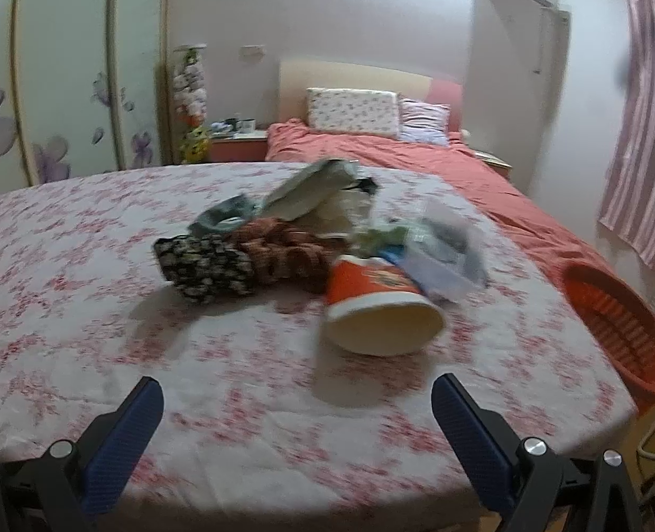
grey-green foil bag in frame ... Yes
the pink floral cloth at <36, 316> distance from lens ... 207 mm
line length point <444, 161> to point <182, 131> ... 1890 mm
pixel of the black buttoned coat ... No black buttoned coat in this image
